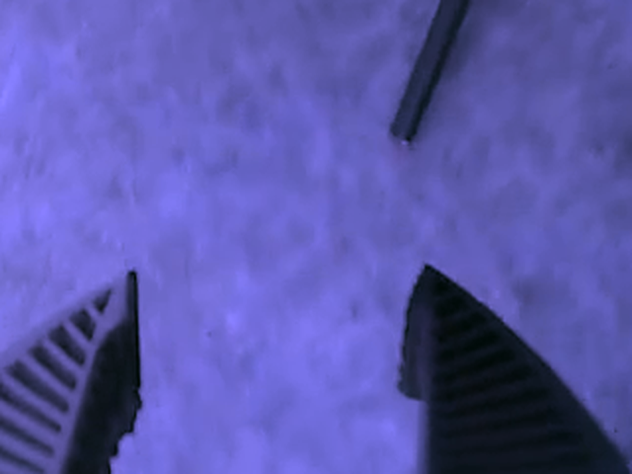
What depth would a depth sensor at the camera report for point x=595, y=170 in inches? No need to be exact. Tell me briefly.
6 inches.
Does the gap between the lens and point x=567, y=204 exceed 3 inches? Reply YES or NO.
YES.
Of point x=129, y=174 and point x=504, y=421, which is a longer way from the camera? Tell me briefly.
Looks like point x=129, y=174.
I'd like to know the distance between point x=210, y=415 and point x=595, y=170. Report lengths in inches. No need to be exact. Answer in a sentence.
I get 4 inches.
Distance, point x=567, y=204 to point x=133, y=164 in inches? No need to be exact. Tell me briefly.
About 3 inches apart.
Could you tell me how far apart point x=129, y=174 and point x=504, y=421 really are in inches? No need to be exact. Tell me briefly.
roughly 4 inches
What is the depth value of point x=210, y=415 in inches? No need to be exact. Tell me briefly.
7 inches, roughly.
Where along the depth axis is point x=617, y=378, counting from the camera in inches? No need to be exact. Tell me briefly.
7 inches or so.
